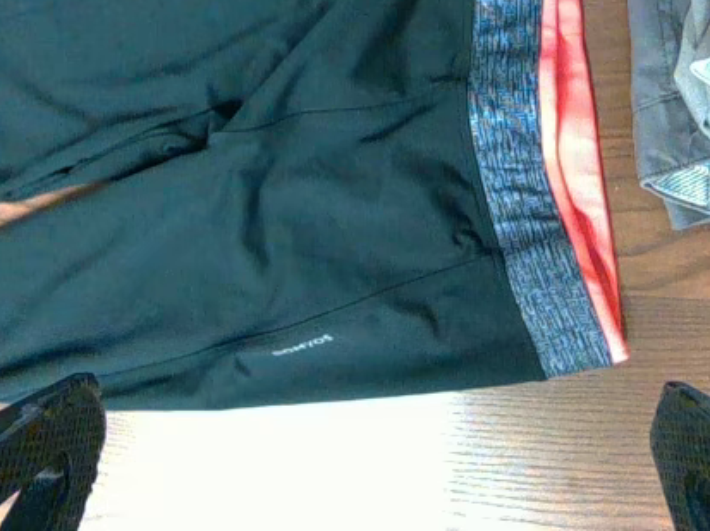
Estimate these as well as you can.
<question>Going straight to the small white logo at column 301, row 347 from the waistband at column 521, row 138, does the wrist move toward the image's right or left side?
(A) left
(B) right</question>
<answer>A</answer>
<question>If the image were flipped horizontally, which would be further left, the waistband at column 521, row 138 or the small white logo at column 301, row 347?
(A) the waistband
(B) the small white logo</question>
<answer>A</answer>
